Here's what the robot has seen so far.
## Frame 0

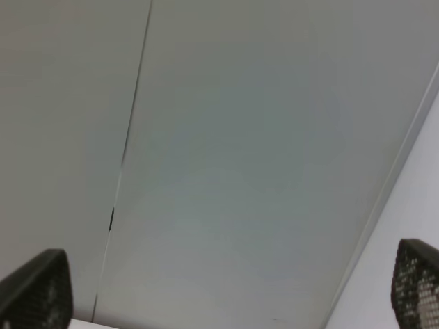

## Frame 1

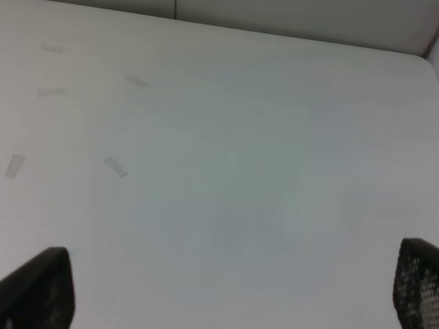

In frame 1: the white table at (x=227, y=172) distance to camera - 481 mm.
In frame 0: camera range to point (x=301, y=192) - 657 mm.
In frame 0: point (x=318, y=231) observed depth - 690 mm.
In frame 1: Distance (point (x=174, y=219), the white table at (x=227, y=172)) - 86 mm.
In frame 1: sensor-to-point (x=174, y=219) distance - 432 mm.
